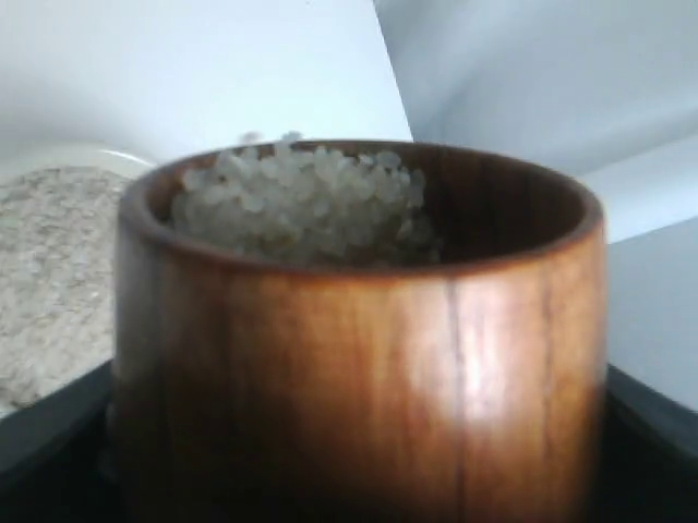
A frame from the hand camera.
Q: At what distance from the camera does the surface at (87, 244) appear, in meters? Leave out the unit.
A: 0.232
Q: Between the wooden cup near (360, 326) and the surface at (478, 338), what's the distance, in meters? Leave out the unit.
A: 0.014
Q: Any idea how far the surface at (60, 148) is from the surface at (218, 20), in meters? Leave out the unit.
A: 0.195
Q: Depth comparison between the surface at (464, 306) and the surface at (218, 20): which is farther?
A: surface at (218, 20)
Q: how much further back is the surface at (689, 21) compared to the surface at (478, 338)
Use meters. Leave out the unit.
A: 0.347
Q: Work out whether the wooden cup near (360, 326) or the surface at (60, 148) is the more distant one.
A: surface at (60, 148)
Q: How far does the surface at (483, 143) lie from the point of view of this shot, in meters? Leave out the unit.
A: 0.546
